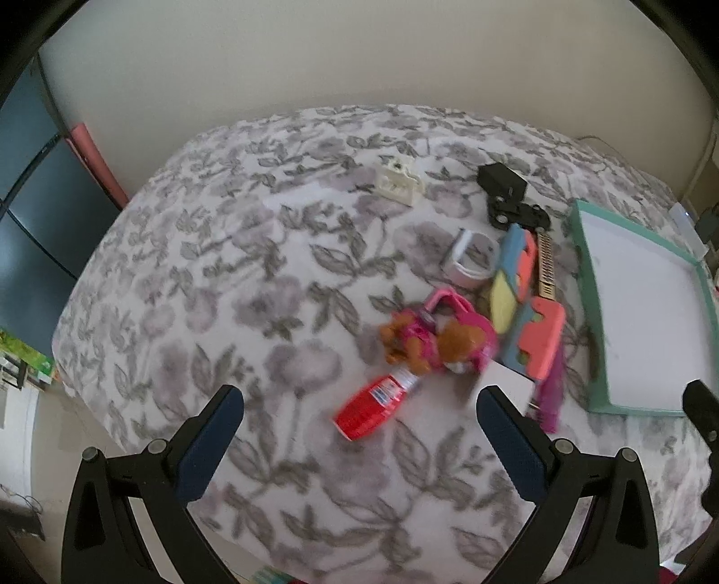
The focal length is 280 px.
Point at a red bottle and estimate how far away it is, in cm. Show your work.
Position in the image: (375, 402)
Edge pixels: (364, 386), (389, 417)
Span in pixels = √((389 - 364)² + (417 - 386)²) = 40 px
Physical span ≈ 2.8 cm
Distance = focal length × physical span / span in pixels = 280 × 2.8 / 40 = 19.6 cm
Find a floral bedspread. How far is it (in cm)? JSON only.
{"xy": [255, 266], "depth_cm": 28.4}
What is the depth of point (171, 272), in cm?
31.0
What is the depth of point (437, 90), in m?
0.410
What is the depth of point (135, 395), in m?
0.229
